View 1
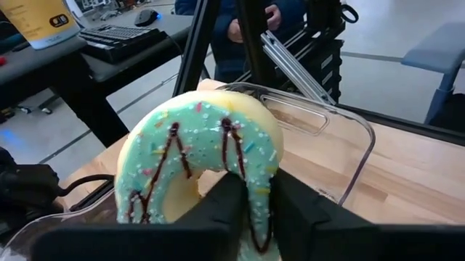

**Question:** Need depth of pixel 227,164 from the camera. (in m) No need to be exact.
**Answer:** 0.09

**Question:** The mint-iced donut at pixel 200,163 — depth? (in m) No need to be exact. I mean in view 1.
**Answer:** 0.09

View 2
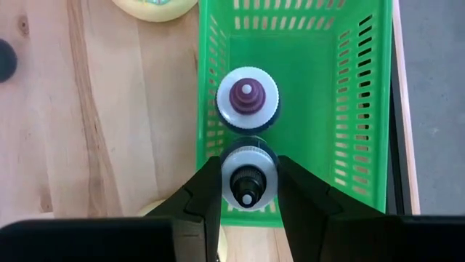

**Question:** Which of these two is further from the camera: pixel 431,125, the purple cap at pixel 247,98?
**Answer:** pixel 431,125

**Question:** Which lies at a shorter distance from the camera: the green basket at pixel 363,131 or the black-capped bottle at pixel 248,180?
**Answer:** black-capped bottle

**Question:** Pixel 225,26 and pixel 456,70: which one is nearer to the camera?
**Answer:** pixel 225,26

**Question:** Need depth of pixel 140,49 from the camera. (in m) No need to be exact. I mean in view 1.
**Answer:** 0.58

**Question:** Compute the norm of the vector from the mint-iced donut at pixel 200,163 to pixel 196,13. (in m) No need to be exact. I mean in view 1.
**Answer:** 0.25

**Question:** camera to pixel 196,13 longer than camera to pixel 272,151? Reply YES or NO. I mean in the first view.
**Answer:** YES

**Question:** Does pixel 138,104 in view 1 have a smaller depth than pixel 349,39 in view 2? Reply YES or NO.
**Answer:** NO

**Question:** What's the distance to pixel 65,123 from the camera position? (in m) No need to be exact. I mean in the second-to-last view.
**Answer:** 2.38

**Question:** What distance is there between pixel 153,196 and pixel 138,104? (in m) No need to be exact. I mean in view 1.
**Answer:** 2.32

